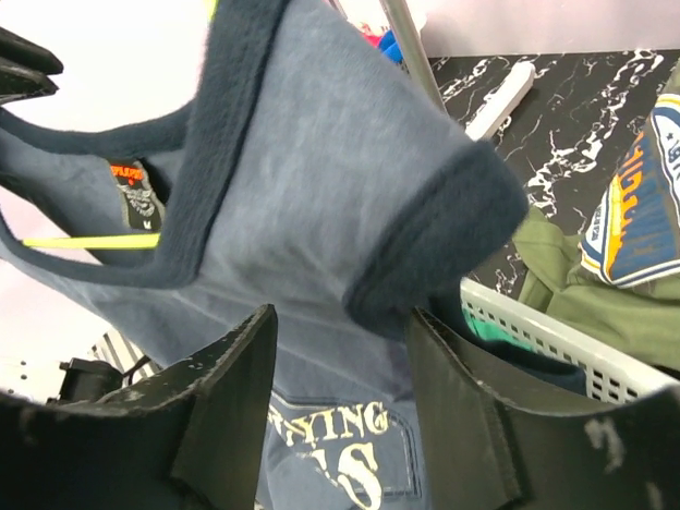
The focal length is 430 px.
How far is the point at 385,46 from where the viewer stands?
2.282 ft

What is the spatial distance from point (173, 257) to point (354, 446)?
0.178 m

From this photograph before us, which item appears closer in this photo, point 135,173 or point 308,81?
point 308,81

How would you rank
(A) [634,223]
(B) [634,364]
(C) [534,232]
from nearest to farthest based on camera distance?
1. (B) [634,364]
2. (A) [634,223]
3. (C) [534,232]

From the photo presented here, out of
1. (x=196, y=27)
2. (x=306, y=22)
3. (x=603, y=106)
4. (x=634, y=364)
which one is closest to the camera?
(x=306, y=22)

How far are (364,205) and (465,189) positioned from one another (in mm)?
22

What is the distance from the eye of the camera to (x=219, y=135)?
104 millimetres

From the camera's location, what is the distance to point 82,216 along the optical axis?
0.897ft

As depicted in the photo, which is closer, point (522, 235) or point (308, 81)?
point (308, 81)

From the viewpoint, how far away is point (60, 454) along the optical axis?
4.3 centimetres

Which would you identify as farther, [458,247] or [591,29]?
[591,29]

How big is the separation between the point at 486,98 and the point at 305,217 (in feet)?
2.105

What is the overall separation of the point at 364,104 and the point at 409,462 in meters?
0.230

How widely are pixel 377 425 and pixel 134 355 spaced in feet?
1.961

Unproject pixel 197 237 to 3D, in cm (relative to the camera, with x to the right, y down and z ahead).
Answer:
(-4.2, -0.5, 12.6)

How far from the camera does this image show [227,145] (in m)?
0.105

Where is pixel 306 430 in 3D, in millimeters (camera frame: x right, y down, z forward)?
(-21, 110, 265)

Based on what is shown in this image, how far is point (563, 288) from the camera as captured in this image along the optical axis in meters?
0.369

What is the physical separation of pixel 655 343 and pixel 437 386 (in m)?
0.265

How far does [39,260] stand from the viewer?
233 millimetres

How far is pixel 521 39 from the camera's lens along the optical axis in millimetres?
656

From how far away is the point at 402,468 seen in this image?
0.829 feet

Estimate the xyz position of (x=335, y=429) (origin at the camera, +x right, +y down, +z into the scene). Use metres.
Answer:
(-0.003, 0.108, 0.261)
